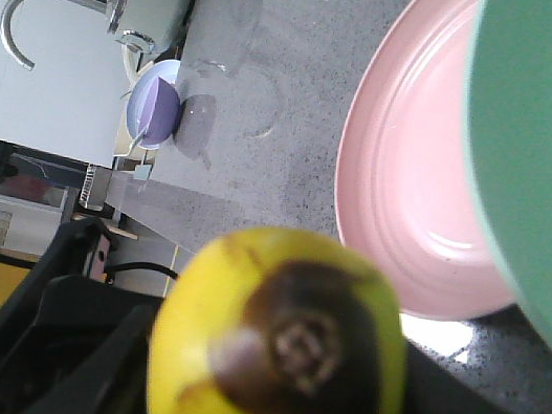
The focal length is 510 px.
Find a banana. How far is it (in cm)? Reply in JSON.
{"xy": [278, 354], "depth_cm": 6.9}
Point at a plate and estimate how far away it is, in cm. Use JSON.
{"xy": [403, 201], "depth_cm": 31.1}
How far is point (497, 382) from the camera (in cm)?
23.0
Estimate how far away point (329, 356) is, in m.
0.070
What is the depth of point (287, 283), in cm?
7.4
